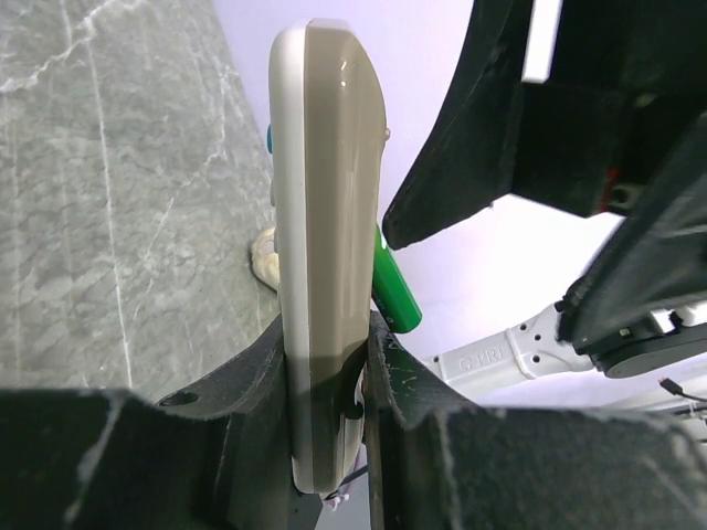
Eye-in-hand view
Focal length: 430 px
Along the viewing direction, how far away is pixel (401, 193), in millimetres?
154 millimetres.
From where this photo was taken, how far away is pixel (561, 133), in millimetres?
171 millimetres.
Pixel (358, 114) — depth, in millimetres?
75 millimetres.
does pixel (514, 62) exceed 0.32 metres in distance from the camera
No.
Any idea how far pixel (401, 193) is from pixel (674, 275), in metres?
0.086 metres.
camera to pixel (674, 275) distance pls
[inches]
4.9 inches.
